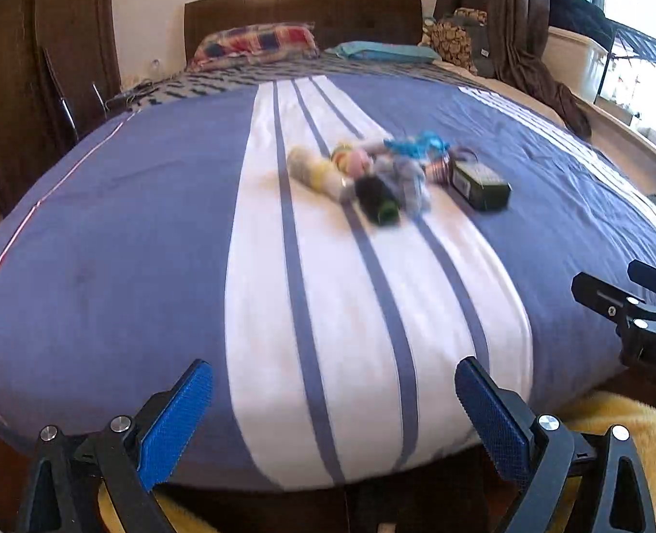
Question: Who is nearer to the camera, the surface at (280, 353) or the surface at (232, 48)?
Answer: surface at (280, 353)

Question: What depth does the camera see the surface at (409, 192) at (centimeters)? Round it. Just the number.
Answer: 24

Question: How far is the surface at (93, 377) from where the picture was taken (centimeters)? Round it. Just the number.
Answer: 15

